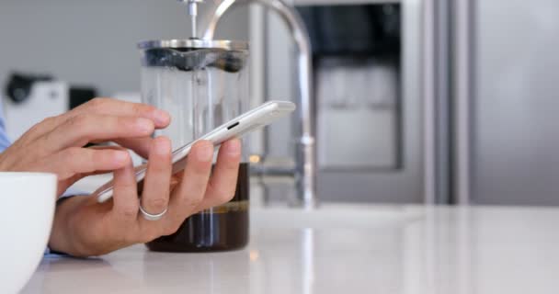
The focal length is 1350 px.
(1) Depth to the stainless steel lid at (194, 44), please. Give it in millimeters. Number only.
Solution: 1158
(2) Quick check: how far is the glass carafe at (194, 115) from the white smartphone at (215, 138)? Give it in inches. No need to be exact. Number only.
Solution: 6
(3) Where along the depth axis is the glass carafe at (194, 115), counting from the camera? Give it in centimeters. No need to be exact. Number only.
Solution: 118
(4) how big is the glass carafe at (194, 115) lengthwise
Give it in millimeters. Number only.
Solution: 185
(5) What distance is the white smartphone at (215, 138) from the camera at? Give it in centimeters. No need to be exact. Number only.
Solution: 103
